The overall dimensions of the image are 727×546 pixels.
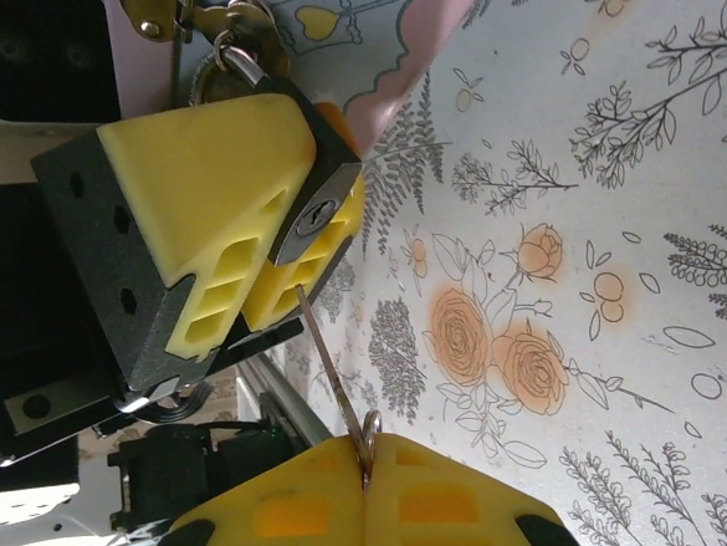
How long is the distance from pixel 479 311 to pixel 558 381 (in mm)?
42

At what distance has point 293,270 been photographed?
12.5cm

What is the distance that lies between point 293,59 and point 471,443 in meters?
0.155

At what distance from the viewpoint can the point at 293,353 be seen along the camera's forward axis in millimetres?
428

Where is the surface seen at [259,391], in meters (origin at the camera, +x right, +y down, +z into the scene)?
(-0.129, 0.146, 0.596)

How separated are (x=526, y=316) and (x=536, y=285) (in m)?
0.012

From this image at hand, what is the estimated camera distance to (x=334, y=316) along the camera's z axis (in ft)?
1.058

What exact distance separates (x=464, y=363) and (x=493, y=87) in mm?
103

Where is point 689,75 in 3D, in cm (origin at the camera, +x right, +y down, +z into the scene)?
(7.1, -4.3, 10.6)

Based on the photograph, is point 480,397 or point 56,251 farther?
point 480,397

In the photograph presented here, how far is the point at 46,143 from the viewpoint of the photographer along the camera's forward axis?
144 millimetres

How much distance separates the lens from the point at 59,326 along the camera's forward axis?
12.2 cm

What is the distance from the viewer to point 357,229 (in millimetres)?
135

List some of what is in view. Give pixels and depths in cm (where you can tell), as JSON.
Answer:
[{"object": "key", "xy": [328, 358]}, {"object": "padlock", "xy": [321, 208], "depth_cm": 10.5}]

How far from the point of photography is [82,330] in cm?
12.5

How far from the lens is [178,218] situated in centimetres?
9.0

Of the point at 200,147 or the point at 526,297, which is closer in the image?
the point at 200,147
